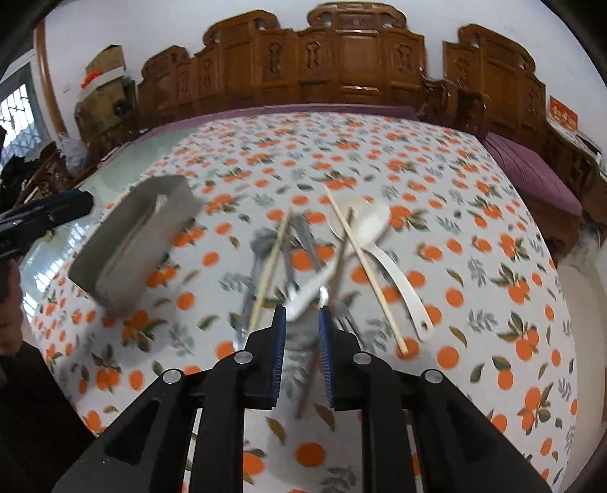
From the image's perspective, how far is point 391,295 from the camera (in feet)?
0.659

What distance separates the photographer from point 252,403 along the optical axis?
0.200 feet

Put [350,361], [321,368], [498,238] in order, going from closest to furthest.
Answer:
[350,361], [321,368], [498,238]

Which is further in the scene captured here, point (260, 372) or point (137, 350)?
point (137, 350)

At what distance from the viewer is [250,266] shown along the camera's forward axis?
0.240 metres

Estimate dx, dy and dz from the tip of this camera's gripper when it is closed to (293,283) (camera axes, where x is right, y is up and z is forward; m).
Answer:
(-0.010, 0.010, 0.092)

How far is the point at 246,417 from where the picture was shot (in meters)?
0.143

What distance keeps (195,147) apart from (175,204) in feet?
1.127

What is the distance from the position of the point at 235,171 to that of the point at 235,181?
0.035 metres

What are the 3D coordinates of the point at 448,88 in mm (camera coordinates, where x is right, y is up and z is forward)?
(440, 501, 458)

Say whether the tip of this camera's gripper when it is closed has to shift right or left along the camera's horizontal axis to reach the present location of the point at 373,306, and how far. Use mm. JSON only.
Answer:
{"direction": "right", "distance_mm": 62}

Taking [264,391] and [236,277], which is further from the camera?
[236,277]

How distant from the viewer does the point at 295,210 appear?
29.1cm

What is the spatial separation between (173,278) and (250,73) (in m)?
1.381

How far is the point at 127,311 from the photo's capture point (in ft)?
0.683

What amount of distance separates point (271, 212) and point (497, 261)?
29.2 cm

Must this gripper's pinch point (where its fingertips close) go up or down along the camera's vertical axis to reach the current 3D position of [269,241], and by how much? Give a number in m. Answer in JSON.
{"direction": "up", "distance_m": 0.052}

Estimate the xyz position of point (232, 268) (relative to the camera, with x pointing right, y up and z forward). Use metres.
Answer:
(-0.074, -0.014, 0.240)

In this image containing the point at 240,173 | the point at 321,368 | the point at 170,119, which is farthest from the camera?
the point at 170,119

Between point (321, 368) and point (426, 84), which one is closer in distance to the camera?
point (321, 368)

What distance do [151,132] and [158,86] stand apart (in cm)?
40.4

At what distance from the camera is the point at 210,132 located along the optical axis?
58.2 cm

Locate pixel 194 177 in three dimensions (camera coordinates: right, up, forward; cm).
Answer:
(-20.4, 14.8, 39.1)

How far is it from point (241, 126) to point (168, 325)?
1.850ft

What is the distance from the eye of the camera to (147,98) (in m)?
1.277

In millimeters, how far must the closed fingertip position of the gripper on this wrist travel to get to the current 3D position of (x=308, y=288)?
80

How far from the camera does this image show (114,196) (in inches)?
16.64
